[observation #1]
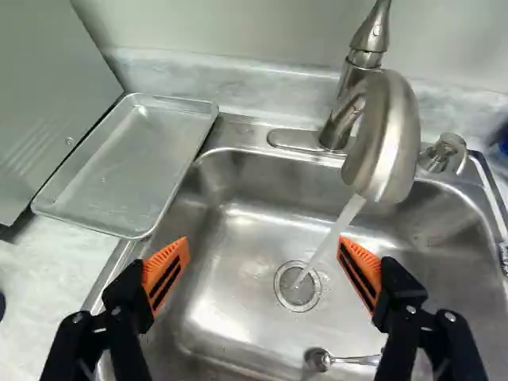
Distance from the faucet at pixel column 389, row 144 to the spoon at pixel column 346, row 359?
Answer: 45.6cm
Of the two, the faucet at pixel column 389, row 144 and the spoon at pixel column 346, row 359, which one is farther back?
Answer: the spoon
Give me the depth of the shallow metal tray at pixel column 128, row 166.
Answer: 36.6cm
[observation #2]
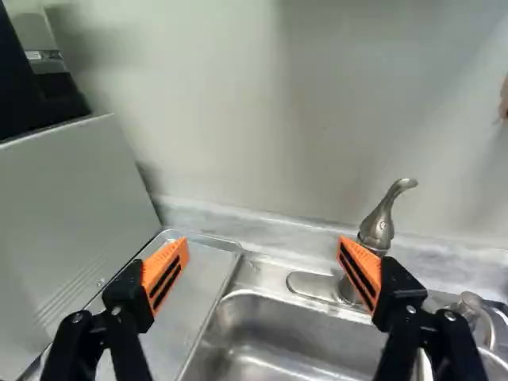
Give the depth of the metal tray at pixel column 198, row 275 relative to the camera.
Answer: 42.4cm
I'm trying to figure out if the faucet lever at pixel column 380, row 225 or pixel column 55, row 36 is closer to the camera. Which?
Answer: the faucet lever at pixel column 380, row 225
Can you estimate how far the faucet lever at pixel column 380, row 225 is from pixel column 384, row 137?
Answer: 14.7cm
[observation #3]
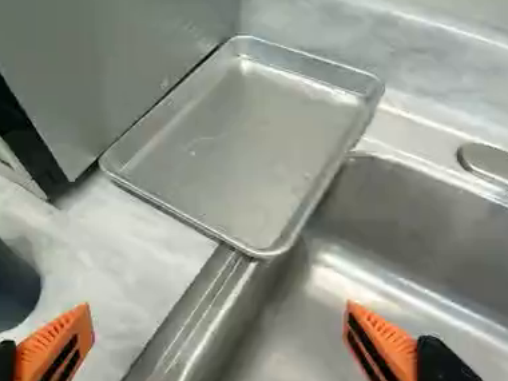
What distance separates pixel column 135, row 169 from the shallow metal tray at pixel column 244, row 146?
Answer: 13.7cm
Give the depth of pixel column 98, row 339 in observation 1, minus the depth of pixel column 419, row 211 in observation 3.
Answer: -34.7cm
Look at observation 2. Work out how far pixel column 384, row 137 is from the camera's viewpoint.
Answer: 30.9cm
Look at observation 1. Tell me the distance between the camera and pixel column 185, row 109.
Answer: 43.6cm
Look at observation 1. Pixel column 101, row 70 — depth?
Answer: 36.7cm
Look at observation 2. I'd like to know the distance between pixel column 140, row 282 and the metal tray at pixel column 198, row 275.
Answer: 33.6cm
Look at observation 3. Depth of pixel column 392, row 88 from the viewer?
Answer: 49.6cm
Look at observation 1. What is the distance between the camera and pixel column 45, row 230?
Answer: 30.5cm
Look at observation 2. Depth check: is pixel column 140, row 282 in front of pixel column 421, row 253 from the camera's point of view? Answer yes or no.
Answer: yes
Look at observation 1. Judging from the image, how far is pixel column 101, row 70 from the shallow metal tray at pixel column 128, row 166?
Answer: 20.3cm
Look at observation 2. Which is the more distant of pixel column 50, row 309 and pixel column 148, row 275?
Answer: pixel column 50, row 309
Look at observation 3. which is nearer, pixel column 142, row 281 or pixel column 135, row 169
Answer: pixel column 142, row 281
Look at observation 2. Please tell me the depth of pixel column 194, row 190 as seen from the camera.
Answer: 48.6cm
